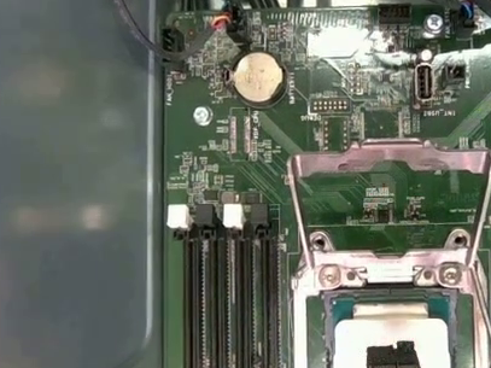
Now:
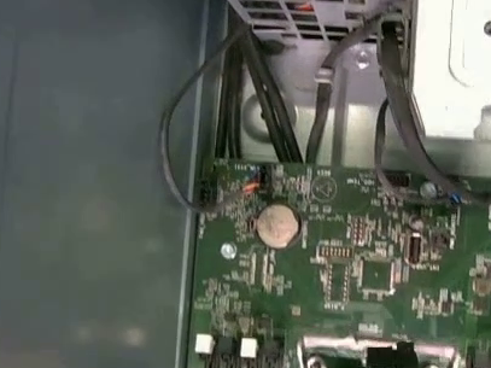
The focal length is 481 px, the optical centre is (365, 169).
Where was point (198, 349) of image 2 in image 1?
[172, 224]
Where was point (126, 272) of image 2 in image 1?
[61, 87]
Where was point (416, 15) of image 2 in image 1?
out of view
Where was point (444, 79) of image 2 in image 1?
out of view
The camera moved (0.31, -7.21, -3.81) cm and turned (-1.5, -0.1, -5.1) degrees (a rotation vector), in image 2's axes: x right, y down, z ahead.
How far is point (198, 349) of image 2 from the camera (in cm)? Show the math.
Same point in image 1: (172, 224)
Lens distortion: small
Without the rotation = (172, 224) rotated by (1.5, 0.1, 5.1) degrees = (170, 194)
Shift in y = 194 - 349 = -155 px
Pixels from centre = 194 - 169 = 25 px
Depth = (focal length · move down - pixels from centre · move ahead) / shift = (481 · (-7.21) - 25 · (-3.81)) / (-155) = (-3468.01 - (-95.25)) / (-155) = -3372.76 / (-155) = 21.8 cm
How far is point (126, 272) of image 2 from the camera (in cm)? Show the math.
Same point in image 1: (61, 87)
Lens distortion: small
Without the rotation = (61, 87) rotated by (1.5, 0.1, 5.1) degrees = (70, 47)
Shift in y = 47 - 272 = -225 px
Pixels from centre = 47 - 169 = -122 px
Depth = (focal length · move down - pixels from centre · move ahead) / shift = (481 · (-7.21) - (-122) · (-3.81)) / (-225) = (-3468.01 - 464.82) / (-225) = -3932.83 / (-225) = 17.5 cm
